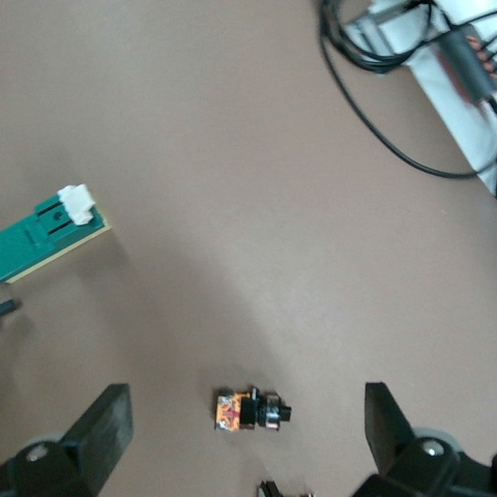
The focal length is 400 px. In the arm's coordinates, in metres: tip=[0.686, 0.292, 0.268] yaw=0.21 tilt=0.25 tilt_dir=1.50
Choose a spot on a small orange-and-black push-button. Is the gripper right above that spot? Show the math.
Small orange-and-black push-button: at (249, 409)
Where the gripper would land: (243, 336)
Gap right in the picture ~ 0.005 m
Gap up in the picture ~ -0.071 m
Picture right, in the arm's axes = (cos(yaw), sin(yaw)) = (cos(0.21), sin(0.21)) = (0.978, 0.208)
Picture up, in the arm's axes = (-sin(yaw), cos(yaw)) = (-0.208, 0.978)
Move = gap right * picture right + gap up * picture up = 0.005 * (0.978, 0.208) + (-0.071) * (-0.208, 0.978) = (0.020, -0.068) m
Goal = tip + move = (0.686, 0.292) + (0.020, -0.068) = (0.706, 0.224) m
Length of the move = sqrt(0.020**2 + (-0.068)**2) = 0.071 m
Lined up (within 0.02 m)? 0.071 >= 0.02, so no
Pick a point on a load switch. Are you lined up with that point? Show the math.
Load switch: at (37, 241)
Where the gripper would land: (243, 336)
Gap right in the picture ~ -0.205 m
Gap up in the picture ~ 0.101 m
Picture right, in the arm's axes = (cos(yaw), sin(yaw)) = (cos(0.21), sin(0.21)) = (0.978, 0.208)
Picture up, in the arm's axes = (-sin(yaw), cos(yaw)) = (-0.208, 0.978)
Move = gap right * picture right + gap up * picture up = -0.205 * (0.978, 0.208) + 0.101 * (-0.208, 0.978) = (-0.221, 0.056) m
Goal = tip + move = (0.686, 0.292) + (-0.221, 0.056) = (0.465, 0.348) m
Length of the move = sqrt((-0.221)**2 + 0.056**2) = 0.228 m
Lined up (within 0.02 m)? 0.228 >= 0.02, so no
